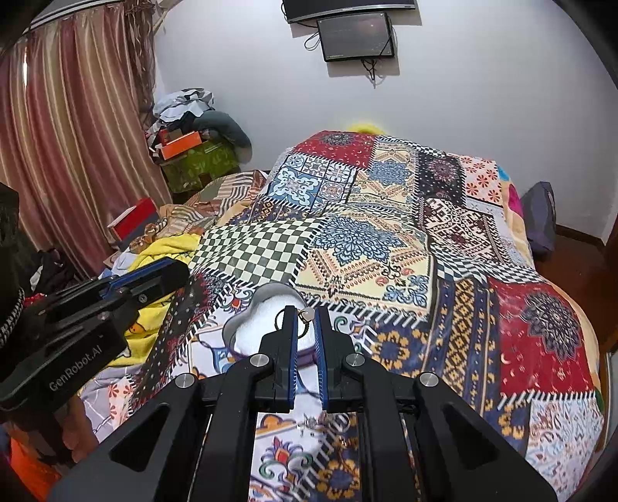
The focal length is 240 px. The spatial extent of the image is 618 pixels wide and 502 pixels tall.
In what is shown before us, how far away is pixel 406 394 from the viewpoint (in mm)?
62

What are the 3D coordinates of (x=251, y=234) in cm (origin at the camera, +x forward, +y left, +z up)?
(38.3, 8.1, 3.4)

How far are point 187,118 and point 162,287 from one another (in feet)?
5.383

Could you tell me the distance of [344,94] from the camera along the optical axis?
1163 mm

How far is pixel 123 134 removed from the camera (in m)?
1.248

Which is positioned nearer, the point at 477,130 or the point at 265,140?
the point at 477,130

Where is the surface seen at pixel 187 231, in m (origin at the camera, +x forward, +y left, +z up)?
(0.814, 0.422, 0.090)

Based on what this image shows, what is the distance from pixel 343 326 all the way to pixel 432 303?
0.336ft

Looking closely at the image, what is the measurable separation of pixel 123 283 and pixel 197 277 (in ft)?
0.835

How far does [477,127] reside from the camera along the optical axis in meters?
0.926

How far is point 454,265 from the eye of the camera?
11.62 inches

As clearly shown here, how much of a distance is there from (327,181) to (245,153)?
135.6 centimetres

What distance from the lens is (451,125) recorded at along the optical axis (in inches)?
39.52

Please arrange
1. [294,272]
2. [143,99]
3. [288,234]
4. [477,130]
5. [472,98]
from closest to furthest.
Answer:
[294,272]
[288,234]
[472,98]
[477,130]
[143,99]

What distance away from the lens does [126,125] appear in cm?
123.3

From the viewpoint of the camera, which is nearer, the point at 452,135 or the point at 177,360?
the point at 177,360

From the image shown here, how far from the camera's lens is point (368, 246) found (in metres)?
0.313

